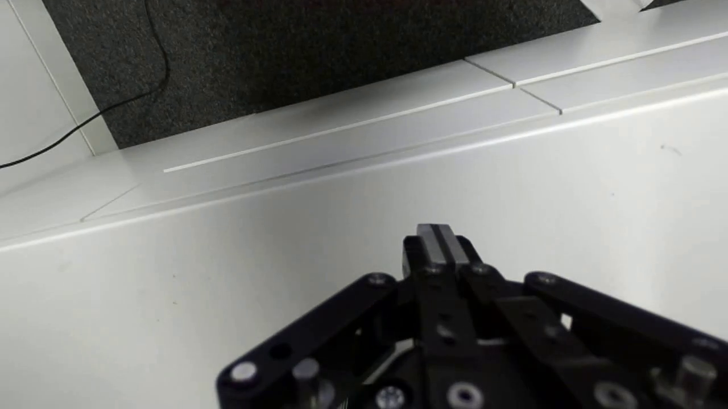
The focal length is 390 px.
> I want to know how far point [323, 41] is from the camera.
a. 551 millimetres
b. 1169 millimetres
b
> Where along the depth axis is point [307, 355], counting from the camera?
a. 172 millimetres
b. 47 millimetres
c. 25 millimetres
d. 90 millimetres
d
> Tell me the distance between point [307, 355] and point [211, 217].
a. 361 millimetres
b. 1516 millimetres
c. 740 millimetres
a
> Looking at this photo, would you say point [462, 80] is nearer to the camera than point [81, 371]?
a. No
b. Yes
a
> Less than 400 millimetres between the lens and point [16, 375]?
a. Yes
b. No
b
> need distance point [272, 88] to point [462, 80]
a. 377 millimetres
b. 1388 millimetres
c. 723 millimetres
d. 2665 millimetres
c
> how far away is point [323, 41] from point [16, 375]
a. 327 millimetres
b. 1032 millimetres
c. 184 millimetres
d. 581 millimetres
b
